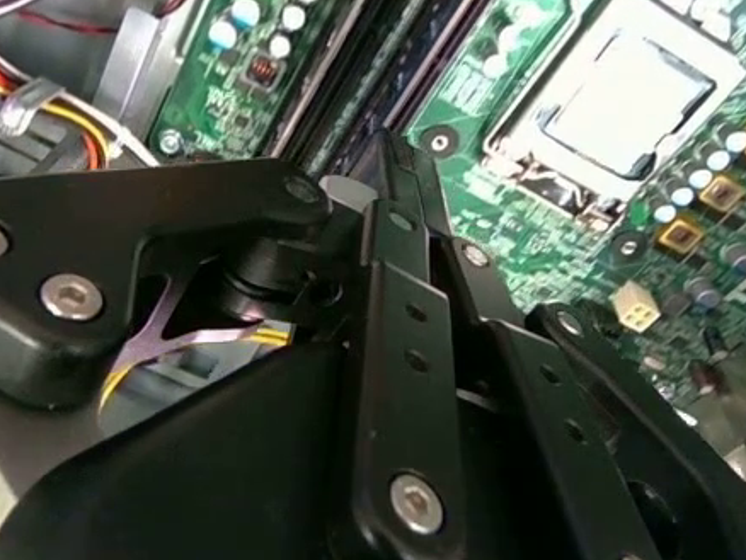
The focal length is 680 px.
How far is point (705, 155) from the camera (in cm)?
20.0
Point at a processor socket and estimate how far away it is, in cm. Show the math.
Pixel: (631, 79)
Edge pixels: (565, 181), (677, 13)
Apparent size = √((677 − 565)² + (181 − 13)²) = 202 px
Actual size ≈ 5.6 cm
Distance = focal length × actual size ÷ apparent size = 680 × 5.6 ÷ 202 = 18.9 cm
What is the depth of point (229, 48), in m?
0.197
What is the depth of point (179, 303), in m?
0.109
